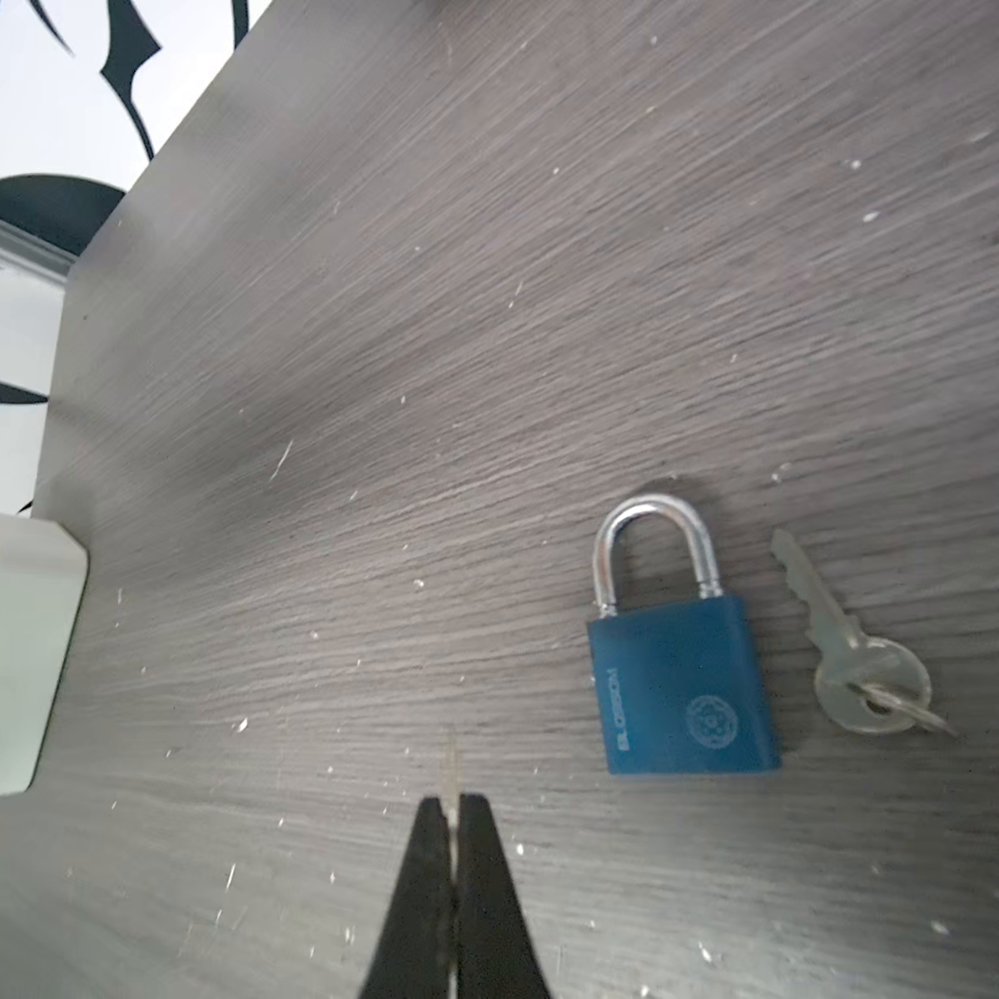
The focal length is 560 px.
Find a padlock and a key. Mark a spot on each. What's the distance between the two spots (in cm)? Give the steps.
Padlock: pixel (686, 719), depth ≈ 12.3 cm
Key: pixel (864, 663), depth ≈ 11.5 cm
Difference across the image ≈ 3.6 cm
Depth difference = 12.3 - 11.5 = 0.8 cm
Total distance = sqrt(difference across the image^2 + depth difference^2) = sqrt(3.6^2 + 0.8^2) = 3.7 cm
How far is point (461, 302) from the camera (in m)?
0.215
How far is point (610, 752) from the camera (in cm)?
13.4
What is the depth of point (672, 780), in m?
0.136
